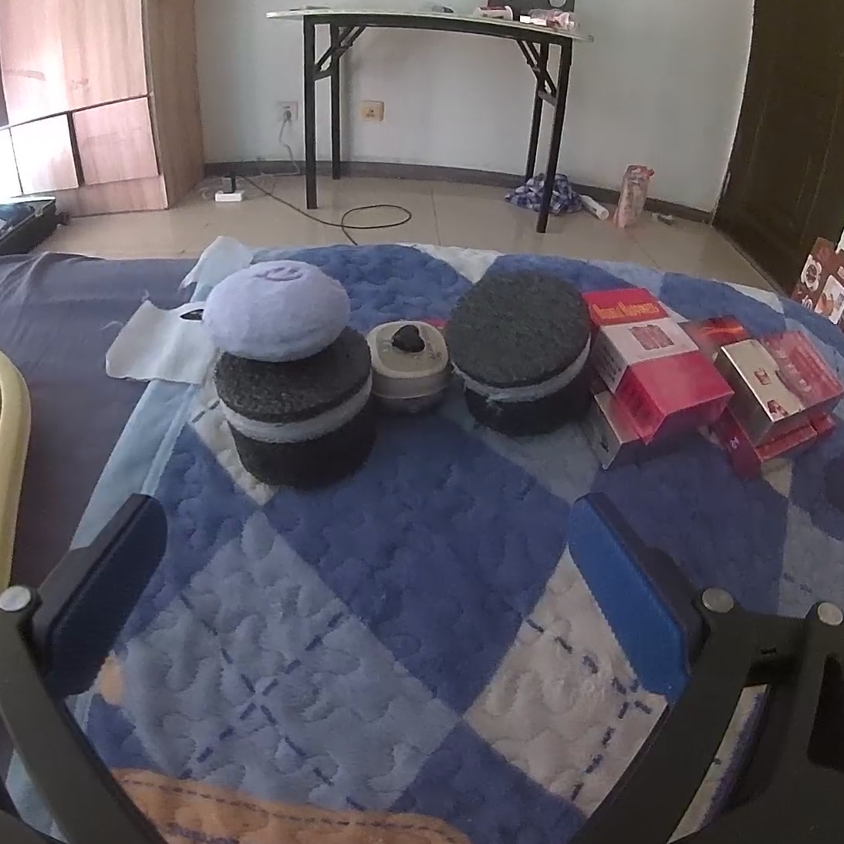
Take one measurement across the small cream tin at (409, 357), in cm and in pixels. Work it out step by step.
True size: about 4.7 cm
Edge pixels: (406, 320), (415, 412)
Size in the image = sqrt((415 - 406)^2 + (412 - 320)^2) = 92 px
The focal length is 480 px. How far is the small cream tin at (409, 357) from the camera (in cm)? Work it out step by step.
Distance = focal length * true size / size in the image = 480 * 4.7 / 92 = 24.5 cm
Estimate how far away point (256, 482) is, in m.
0.213
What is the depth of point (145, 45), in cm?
122.5
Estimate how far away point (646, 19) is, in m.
1.317
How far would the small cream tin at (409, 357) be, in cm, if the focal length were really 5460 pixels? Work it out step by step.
Distance = focal length * true size / size in the image = 5460 * 4.7 / 92 = 278.9 cm
